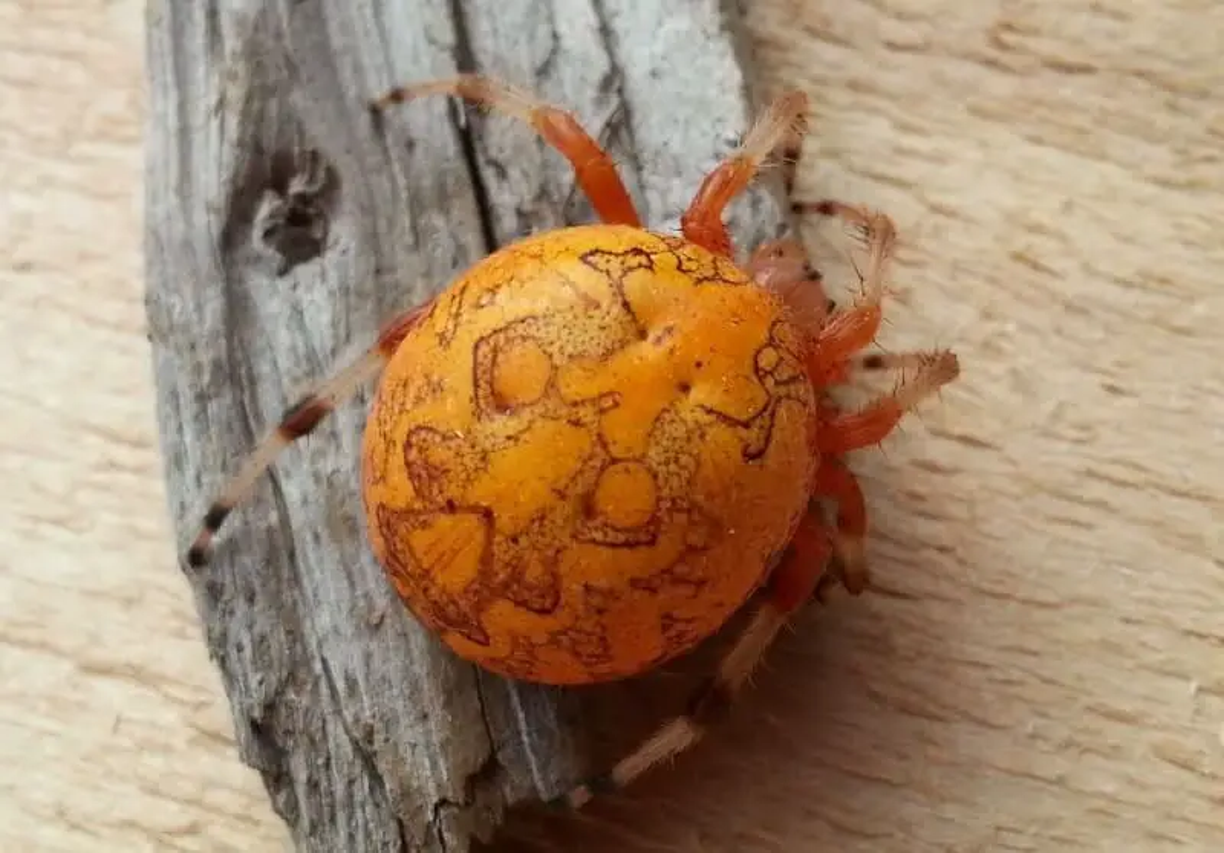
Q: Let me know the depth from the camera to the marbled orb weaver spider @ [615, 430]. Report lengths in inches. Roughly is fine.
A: From the lens, the marbled orb weaver spider @ [615, 430] is about 3 inches away.
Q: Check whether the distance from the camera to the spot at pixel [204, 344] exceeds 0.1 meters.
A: No.
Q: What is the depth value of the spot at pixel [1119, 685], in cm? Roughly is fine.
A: The spot at pixel [1119, 685] sits 9 centimeters from the camera.
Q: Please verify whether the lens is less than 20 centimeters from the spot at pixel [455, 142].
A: Yes.
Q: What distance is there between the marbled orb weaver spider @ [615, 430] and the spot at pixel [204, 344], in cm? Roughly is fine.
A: Measured in 3D, the distance from the marbled orb weaver spider @ [615, 430] to the spot at pixel [204, 344] is 2 centimeters.
